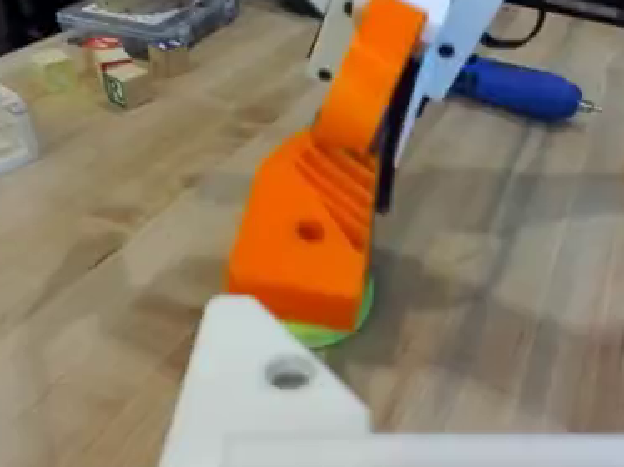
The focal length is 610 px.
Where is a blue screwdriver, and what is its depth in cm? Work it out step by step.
Pixel: (518, 85)
Opposite edges: (517, 114), (531, 68)
Apparent size = √((531 − 517)² + (114 − 68)²) = 48 px
Real size ≈ 4.7 cm
Depth = focal length × real size / apparent size = 610 × 4.7 / 48 = 59.7 cm
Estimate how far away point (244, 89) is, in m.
0.625
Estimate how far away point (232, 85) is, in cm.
63.0
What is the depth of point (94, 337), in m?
0.355
